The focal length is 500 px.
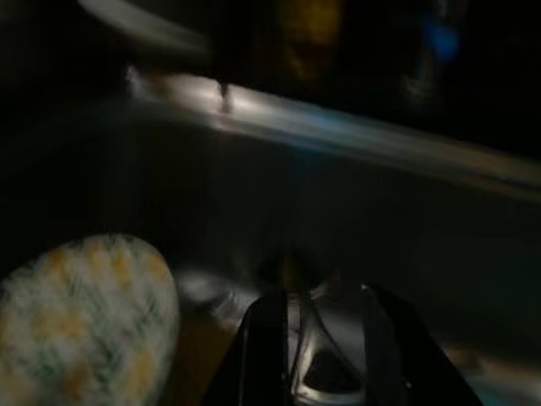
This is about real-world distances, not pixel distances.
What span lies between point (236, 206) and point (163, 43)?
0.471 feet

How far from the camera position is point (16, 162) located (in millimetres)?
328

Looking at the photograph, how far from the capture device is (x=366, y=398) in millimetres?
83

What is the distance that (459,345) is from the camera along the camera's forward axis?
1.386 ft

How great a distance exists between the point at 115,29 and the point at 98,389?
0.987 feet

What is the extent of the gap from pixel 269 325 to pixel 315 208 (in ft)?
1.10

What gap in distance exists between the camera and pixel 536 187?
1.189ft

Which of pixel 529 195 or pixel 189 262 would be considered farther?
pixel 189 262

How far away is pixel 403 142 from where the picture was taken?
15.30 inches

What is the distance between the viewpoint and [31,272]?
31.8 centimetres

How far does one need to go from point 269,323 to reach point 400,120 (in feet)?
1.12

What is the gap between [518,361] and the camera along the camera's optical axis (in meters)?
0.41

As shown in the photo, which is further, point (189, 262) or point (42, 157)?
point (189, 262)

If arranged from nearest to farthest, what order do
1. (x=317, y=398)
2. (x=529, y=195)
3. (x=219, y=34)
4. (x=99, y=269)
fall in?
(x=317, y=398)
(x=99, y=269)
(x=529, y=195)
(x=219, y=34)

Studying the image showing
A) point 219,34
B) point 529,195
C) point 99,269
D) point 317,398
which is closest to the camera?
point 317,398

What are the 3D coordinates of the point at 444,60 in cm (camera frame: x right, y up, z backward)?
(12.2, 9.9, -34.9)

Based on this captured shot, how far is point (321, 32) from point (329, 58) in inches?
0.89

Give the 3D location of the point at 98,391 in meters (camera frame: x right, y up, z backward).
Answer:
(-0.079, -0.087, -0.227)

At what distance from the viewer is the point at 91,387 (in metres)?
0.23

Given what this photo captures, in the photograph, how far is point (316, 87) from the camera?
0.43 meters

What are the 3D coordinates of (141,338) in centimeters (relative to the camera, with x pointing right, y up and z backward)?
(-6.3, -6.6, -24.2)

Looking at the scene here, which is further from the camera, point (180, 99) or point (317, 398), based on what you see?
point (180, 99)

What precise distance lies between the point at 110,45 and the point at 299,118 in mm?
176
